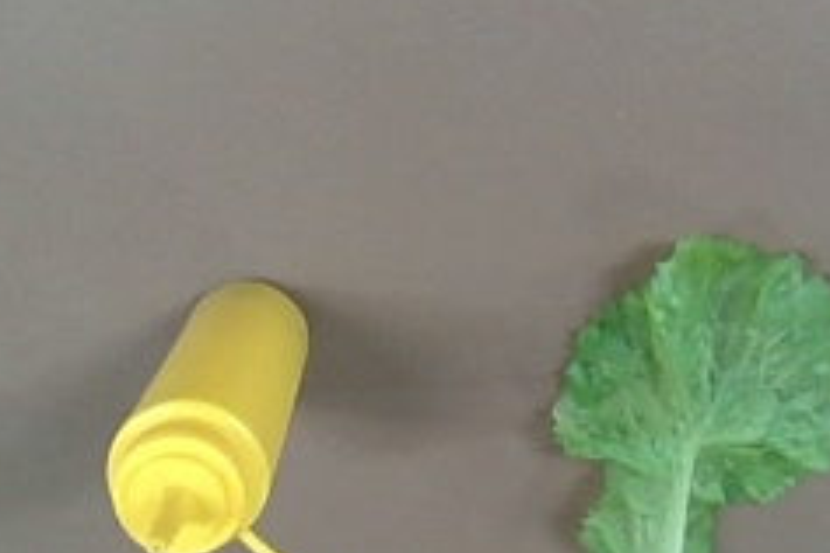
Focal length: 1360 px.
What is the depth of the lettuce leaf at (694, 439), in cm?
55.2
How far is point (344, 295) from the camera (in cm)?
52.3
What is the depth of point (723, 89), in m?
0.50
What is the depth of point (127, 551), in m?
0.55
